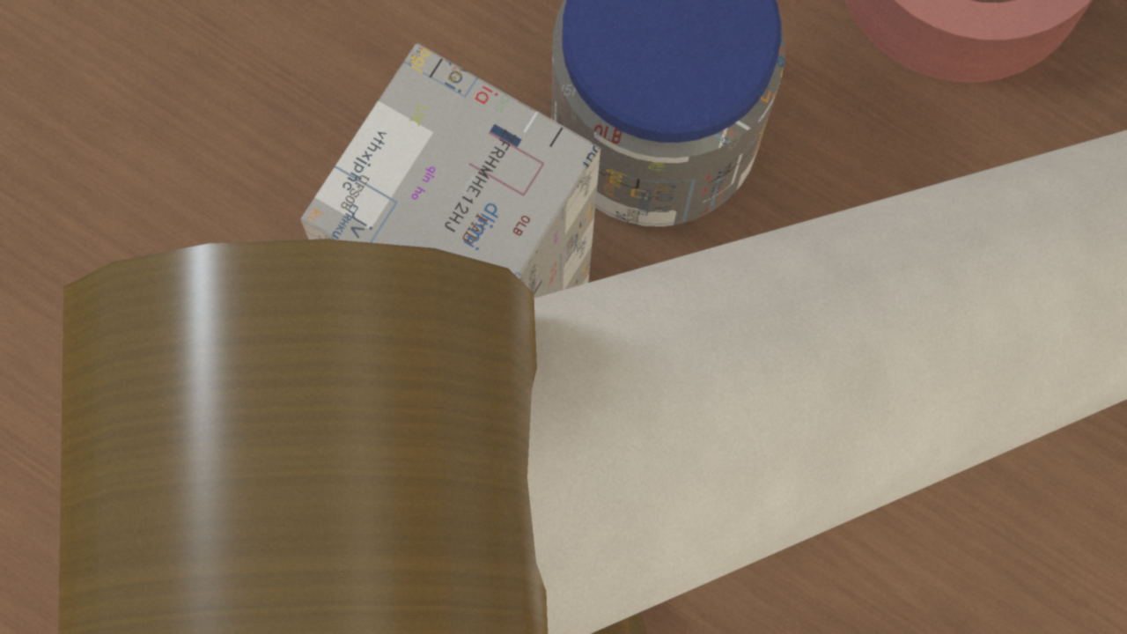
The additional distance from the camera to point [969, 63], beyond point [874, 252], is 33 cm.
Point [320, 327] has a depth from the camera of 37 cm.
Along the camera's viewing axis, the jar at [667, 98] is 71 cm out.
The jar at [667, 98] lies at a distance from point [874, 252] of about 24 cm.
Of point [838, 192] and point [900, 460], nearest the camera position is point [900, 460].
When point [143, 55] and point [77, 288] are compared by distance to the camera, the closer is point [77, 288].
